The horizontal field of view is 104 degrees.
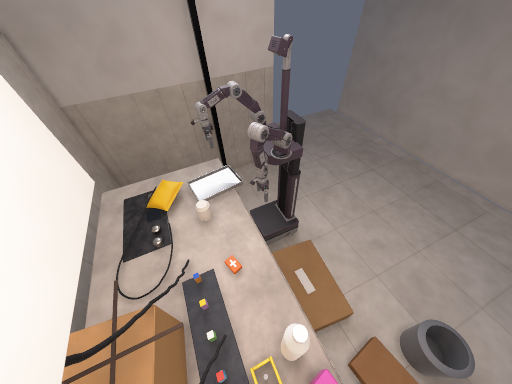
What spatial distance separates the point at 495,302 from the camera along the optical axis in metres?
1.778

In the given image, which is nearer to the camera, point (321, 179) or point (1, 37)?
point (1, 37)

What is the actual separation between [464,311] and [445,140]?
2.195 meters

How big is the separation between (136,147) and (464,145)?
4152 mm

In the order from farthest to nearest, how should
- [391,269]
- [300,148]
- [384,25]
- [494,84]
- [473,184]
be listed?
[384,25]
[473,184]
[494,84]
[391,269]
[300,148]

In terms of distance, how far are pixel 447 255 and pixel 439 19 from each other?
2.790 meters

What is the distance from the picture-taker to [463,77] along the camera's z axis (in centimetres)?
240.0

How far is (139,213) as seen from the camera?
144.3cm

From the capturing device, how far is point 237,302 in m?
1.015

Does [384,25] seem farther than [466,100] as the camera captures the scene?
Yes

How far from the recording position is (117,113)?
2076 millimetres

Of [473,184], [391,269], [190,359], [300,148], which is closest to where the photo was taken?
[190,359]

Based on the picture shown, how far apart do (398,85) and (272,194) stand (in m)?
2.611

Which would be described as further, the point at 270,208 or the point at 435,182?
the point at 435,182

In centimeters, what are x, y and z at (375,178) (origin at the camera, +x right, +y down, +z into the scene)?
(175.2, -19.8, 292.3)

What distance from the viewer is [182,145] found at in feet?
8.534

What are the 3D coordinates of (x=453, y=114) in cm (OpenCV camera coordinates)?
(257.5, -101.0, 260.0)

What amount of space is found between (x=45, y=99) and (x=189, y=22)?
141.9 centimetres

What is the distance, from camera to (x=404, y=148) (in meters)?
3.325

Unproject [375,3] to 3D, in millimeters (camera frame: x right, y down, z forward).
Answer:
(1798, -2837, 3001)

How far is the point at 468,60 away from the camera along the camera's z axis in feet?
7.594

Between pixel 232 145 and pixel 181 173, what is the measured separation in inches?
52.39

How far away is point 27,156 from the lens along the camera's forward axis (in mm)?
317
